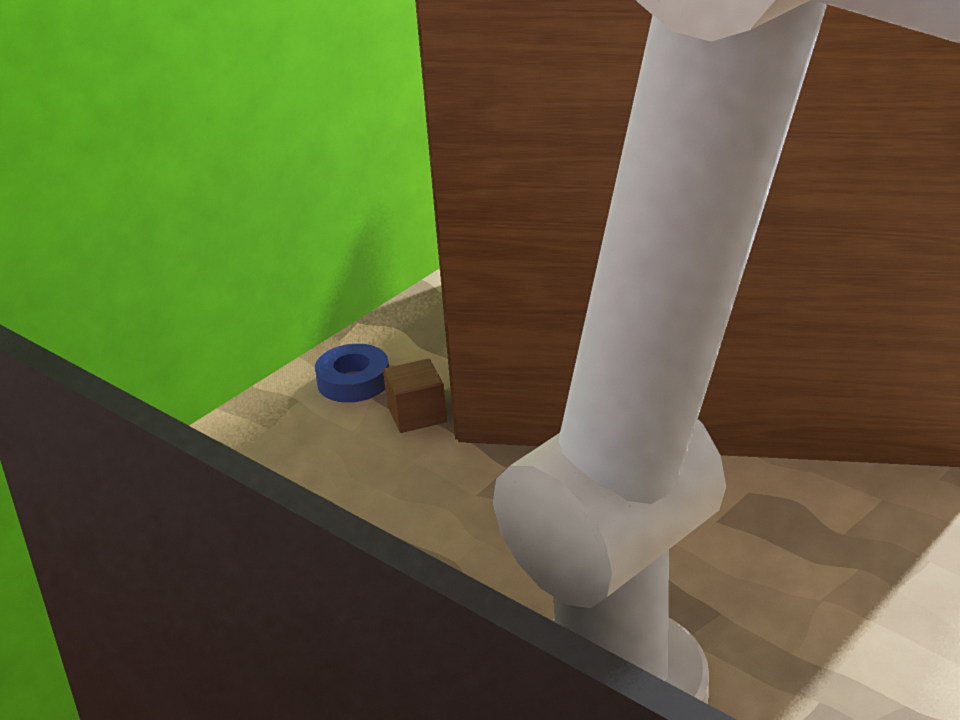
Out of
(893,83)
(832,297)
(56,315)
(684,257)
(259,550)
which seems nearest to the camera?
(684,257)

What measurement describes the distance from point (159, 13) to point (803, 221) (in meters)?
0.695

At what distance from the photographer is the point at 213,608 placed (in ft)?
3.301

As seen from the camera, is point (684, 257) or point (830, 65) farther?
point (830, 65)

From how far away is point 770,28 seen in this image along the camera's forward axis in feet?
2.017

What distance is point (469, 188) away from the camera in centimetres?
108.7

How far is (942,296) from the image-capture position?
1073 mm

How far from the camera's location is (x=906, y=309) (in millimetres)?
1084

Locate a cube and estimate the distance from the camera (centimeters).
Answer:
(415, 395), 122.1 centimeters

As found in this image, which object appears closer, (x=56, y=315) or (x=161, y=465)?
(x=161, y=465)

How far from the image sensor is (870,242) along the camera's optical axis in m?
1.058

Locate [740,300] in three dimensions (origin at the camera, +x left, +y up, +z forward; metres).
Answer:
(-0.195, 0.045, 1.102)

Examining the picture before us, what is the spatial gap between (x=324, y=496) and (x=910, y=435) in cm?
46.2

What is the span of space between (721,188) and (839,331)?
18.22 inches

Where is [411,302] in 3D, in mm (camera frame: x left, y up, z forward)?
(66, 55, 1413)

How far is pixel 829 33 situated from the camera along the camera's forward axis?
978 mm

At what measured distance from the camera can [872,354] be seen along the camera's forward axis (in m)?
1.110

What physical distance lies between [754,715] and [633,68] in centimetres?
44.1
